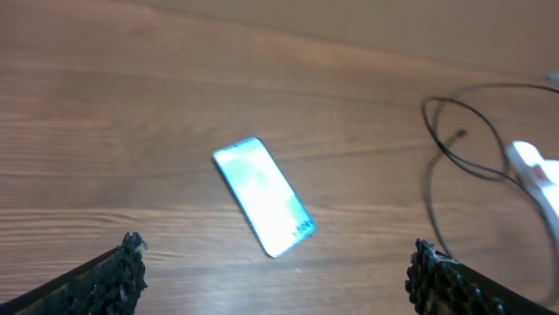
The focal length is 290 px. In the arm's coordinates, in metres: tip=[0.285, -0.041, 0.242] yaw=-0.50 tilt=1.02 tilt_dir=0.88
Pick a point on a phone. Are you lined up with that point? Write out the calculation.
Phone: pixel (278, 217)
Going straight down, the gripper lands at: (207, 305)
Gap right in the picture ≈ 0.075 m
Gap up in the picture ≈ 0.103 m
Picture right, in the arm's axes = (cos(yaw), sin(yaw)) = (cos(-0.50), sin(-0.50)) = (0.878, -0.479)
Picture up, in the arm's axes = (-sin(yaw), cos(yaw)) = (0.479, 0.878)
Move = gap right · picture right + gap up · picture up = 0.075 · (0.878, -0.479) + 0.103 · (0.479, 0.878) = (0.115, 0.055) m
Goal = tip + move = (0.285, -0.041) + (0.115, 0.055) = (0.400, 0.014) m
Distance to move = √(0.115² + 0.055²) = 0.127 m
Lined up (within 0.02 m)? 0.127 ≥ 0.02, so no
